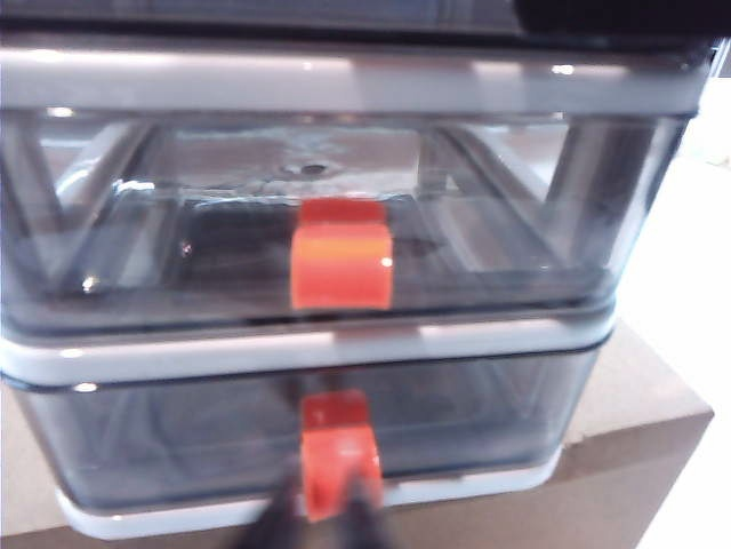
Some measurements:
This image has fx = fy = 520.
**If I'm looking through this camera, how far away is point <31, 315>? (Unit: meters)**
0.092 meters

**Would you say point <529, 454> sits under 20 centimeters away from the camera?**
yes

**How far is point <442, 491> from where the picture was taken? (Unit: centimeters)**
13.6 centimeters

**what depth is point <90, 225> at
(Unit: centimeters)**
8.5 centimeters

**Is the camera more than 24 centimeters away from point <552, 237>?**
no

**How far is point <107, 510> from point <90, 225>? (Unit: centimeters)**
7.3 centimeters

